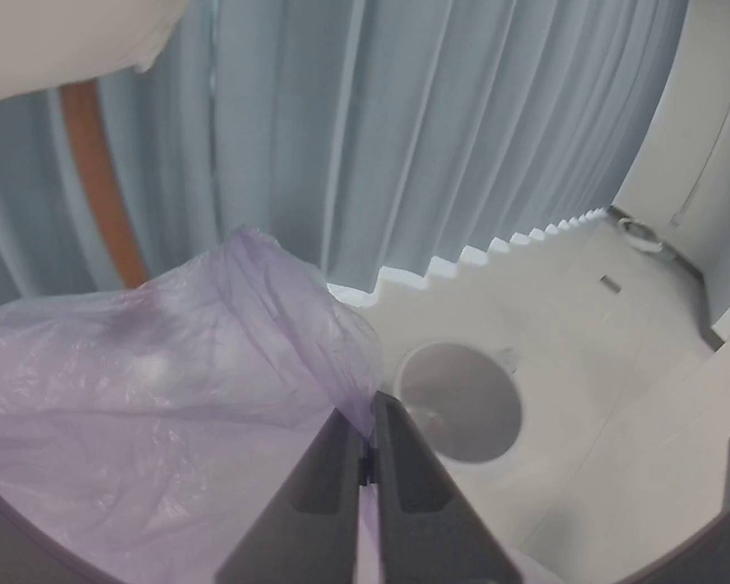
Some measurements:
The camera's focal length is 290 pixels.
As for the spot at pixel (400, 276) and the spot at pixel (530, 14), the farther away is the spot at pixel (400, 276).
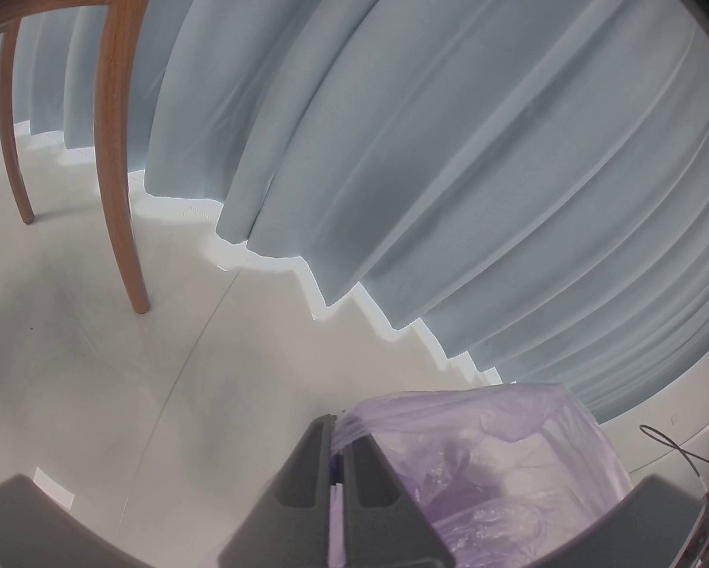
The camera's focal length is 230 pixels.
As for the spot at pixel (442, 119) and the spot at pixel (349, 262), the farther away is the spot at pixel (349, 262).
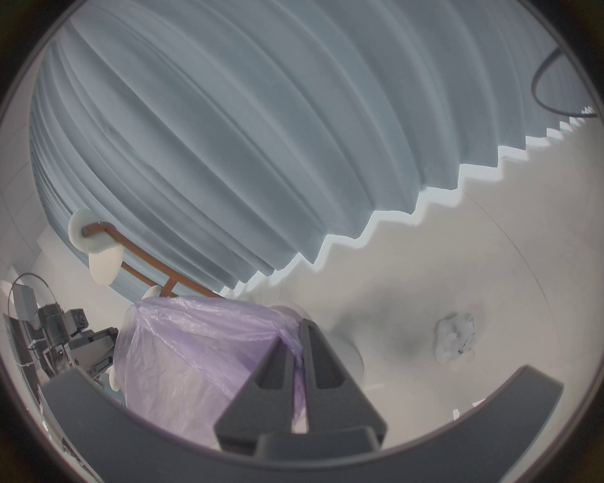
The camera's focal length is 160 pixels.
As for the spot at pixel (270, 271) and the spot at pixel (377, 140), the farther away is the spot at pixel (270, 271).
